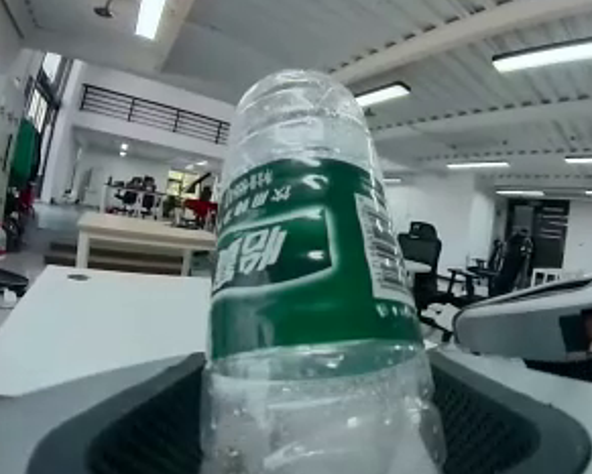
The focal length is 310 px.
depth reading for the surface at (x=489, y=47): 7ft
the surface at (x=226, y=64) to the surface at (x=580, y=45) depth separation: 7ft
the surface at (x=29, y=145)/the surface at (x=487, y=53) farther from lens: the surface at (x=29, y=145)
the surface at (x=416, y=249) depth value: 9ft
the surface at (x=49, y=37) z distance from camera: 9ft
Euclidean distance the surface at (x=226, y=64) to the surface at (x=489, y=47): 10ft
